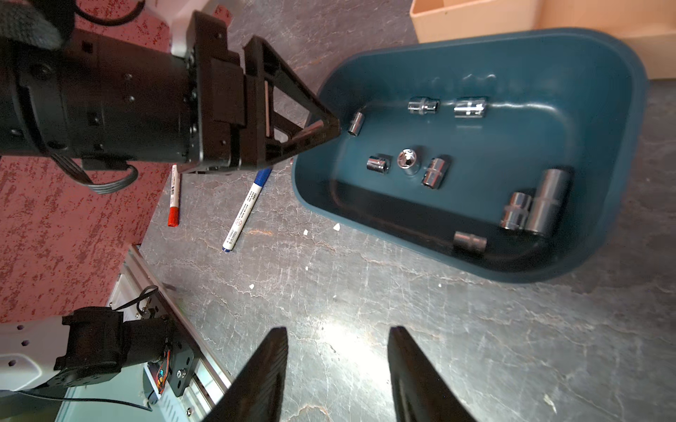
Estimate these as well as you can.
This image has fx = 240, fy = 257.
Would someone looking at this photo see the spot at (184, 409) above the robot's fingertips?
no
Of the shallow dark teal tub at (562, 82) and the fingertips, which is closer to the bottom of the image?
the fingertips
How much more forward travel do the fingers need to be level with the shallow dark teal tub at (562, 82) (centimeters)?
~13.9cm
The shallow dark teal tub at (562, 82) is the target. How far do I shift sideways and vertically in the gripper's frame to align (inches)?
6.8in right, then 3.4in up
